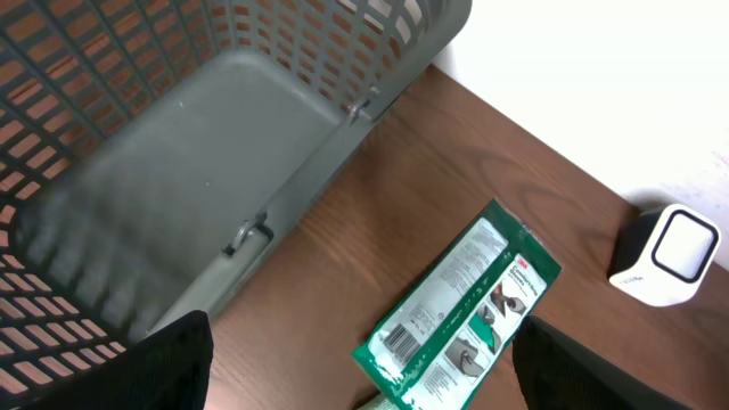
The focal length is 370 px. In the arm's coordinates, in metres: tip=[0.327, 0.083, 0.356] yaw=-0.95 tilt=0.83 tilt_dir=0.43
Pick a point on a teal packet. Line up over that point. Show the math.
Teal packet: at (431, 351)
Spot straight below the gripper: (299, 341)
Offset right in the image ≈ 0.149 m
Offset up in the image ≈ -0.010 m
Image right, in the arm's axes = (cos(yaw), sin(yaw)) = (cos(-0.95), sin(-0.95)) = (0.582, -0.813)
Image up, in the arm's axes = (-sin(yaw), cos(yaw)) = (0.813, 0.582)
Move = offset right * image right + offset up * image up = 0.149 * (0.582, -0.813) + (-0.010) * (0.813, 0.582) = (0.079, -0.127) m
New position = tip + move = (0.327, 0.083) + (0.079, -0.127) = (0.406, -0.044) m
Distance to move = sqrt(0.079^2 + (-0.127)^2) = 0.150 m
Lined up to begin with (within 0.02 m)? 0.150 >= 0.02, so no
